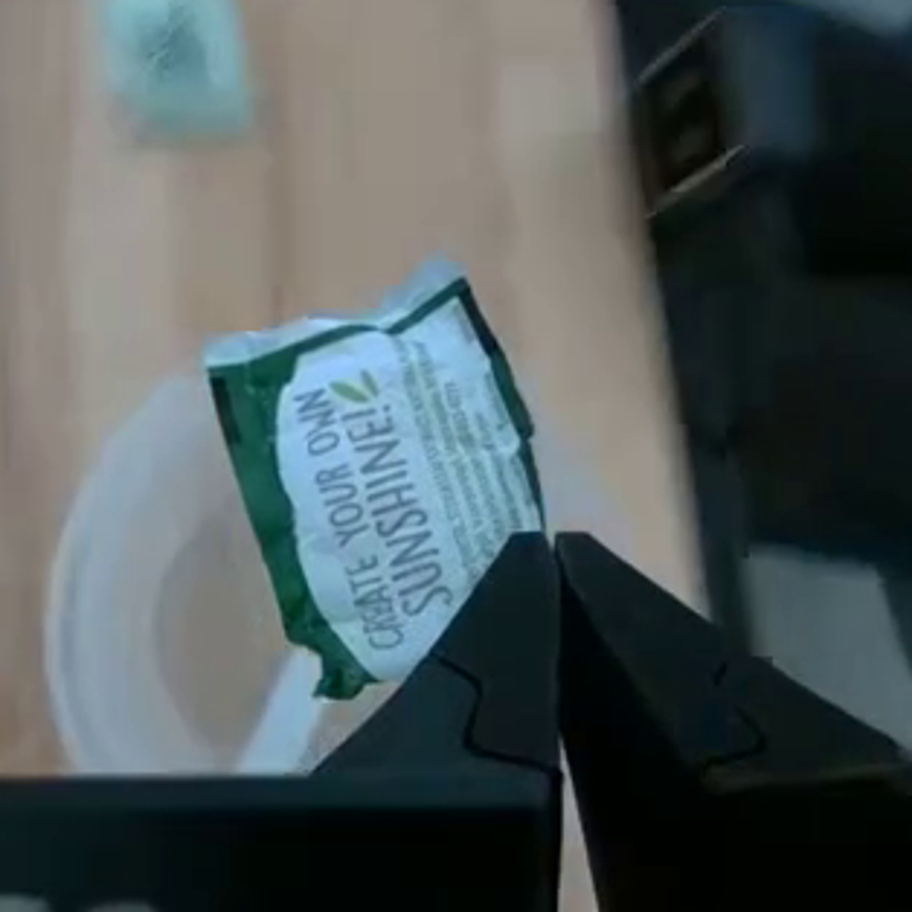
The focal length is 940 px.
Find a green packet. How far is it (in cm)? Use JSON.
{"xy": [367, 402], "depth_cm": 11.3}
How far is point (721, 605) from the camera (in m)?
0.26
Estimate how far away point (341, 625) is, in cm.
10.9
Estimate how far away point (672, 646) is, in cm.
7.6
